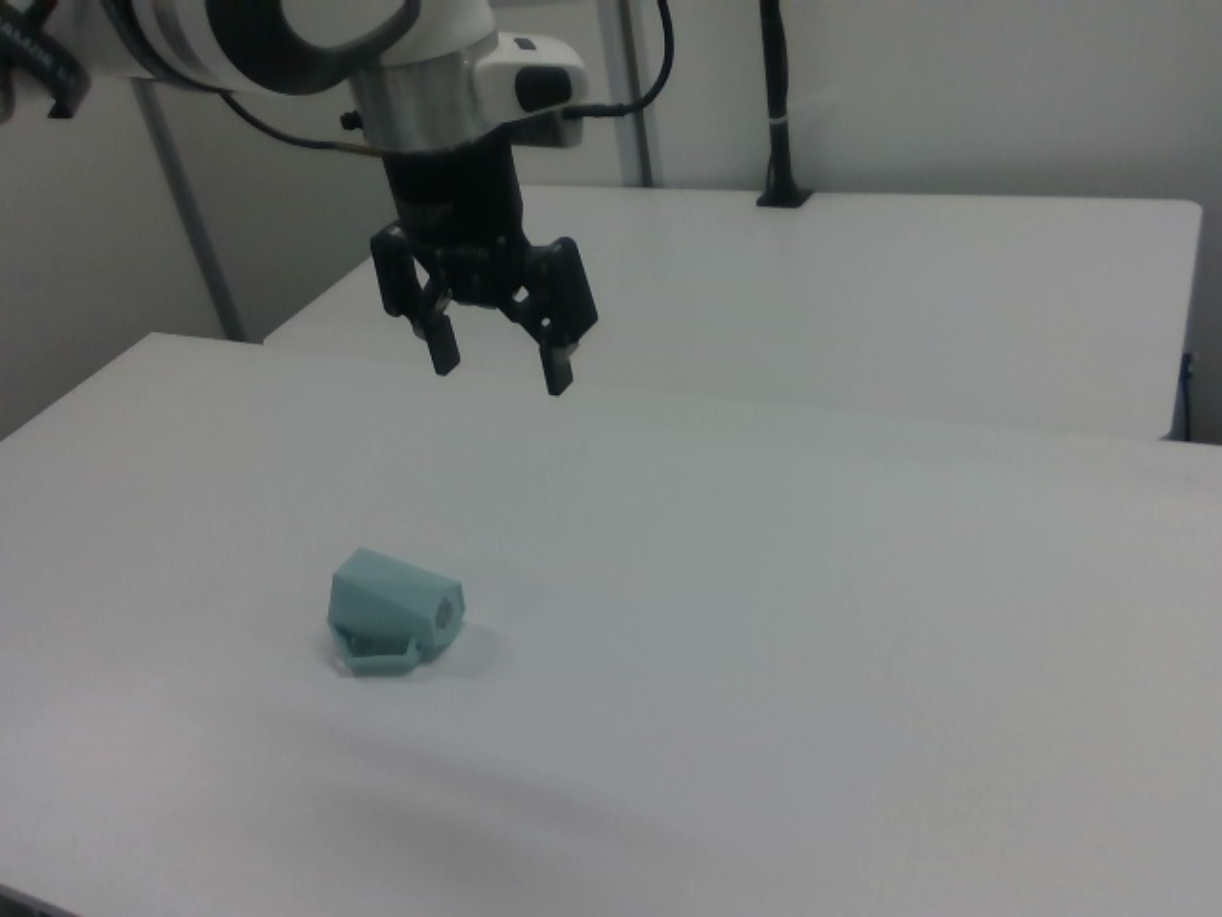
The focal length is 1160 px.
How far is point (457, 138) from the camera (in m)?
0.63
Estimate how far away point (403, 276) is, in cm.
75.2
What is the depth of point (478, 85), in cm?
62.2
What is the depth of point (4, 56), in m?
0.55
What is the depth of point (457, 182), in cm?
65.0
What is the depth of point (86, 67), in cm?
58.4
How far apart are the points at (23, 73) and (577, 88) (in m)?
0.28
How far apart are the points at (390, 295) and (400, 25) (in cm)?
21.7
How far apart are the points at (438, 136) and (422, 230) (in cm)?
6.2
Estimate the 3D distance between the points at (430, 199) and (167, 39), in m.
0.16
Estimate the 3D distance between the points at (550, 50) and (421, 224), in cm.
12.3
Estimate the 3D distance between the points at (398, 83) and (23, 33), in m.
0.18
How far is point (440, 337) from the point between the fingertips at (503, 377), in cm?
5.0
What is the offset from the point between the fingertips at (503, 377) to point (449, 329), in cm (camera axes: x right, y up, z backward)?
-3.7, 3.3, -1.1
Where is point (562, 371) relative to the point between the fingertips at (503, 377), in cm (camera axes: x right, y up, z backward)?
4.1, 0.1, 4.0
